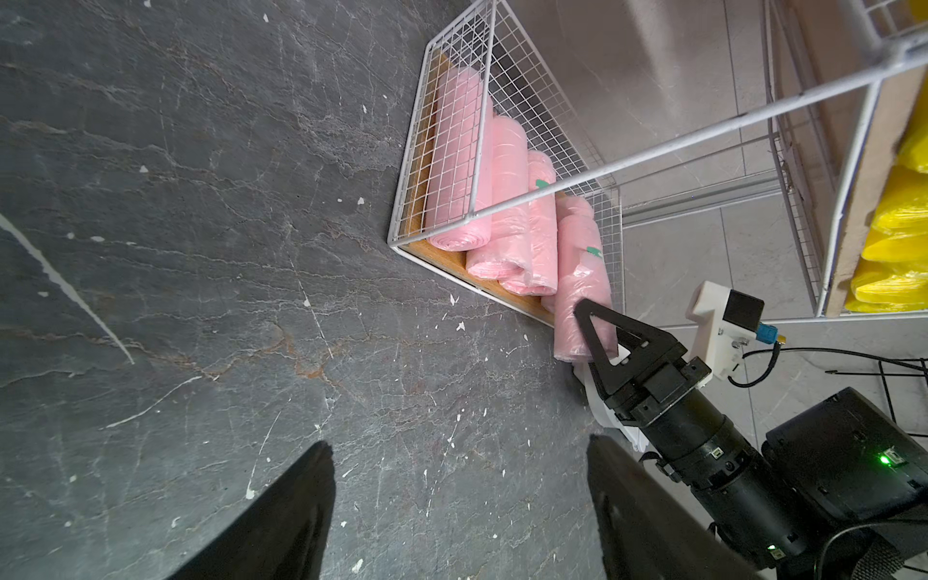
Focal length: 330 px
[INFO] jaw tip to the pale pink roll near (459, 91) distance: 25.2 cm
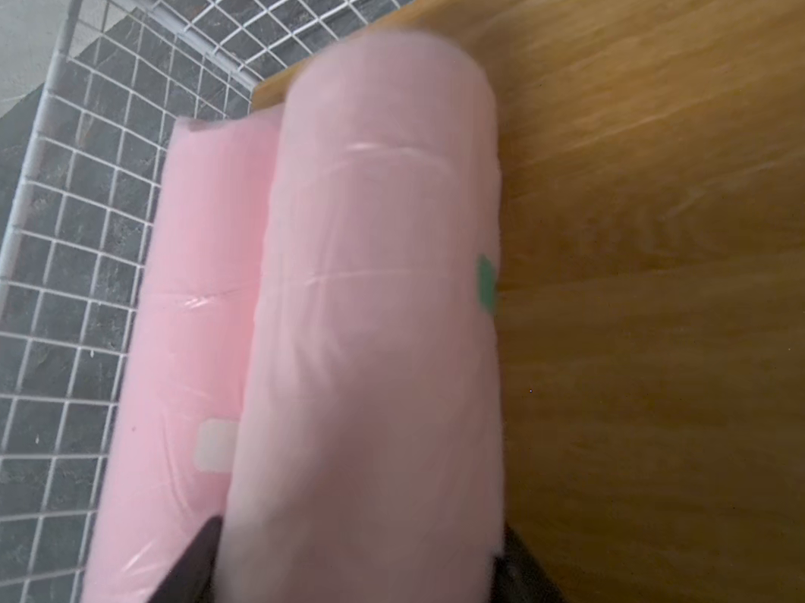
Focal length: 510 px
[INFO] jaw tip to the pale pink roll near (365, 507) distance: 2.6 cm
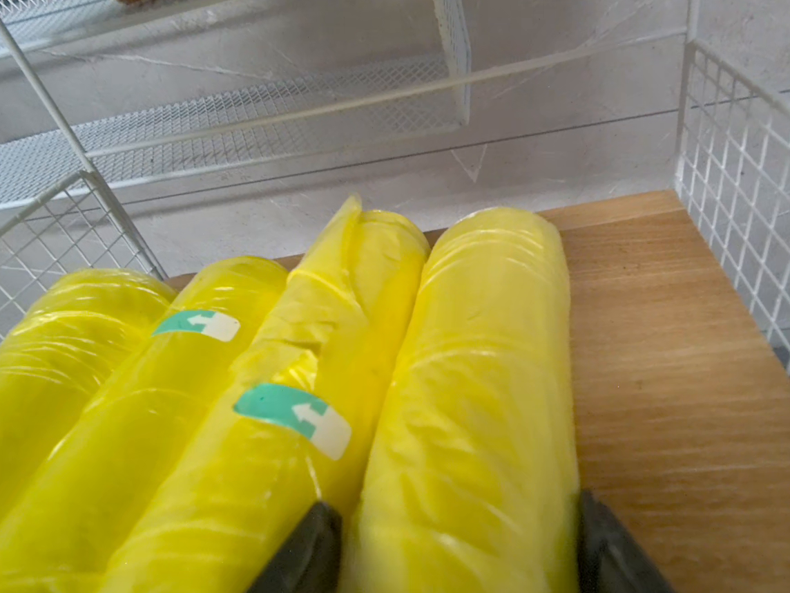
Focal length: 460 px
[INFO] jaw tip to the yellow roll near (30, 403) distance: 14.5 cm
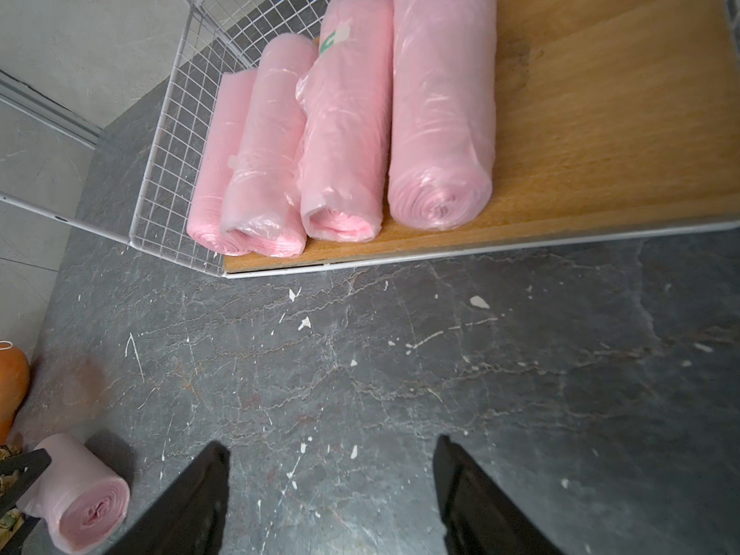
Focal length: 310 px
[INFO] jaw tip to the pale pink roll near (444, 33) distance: 16.3 cm
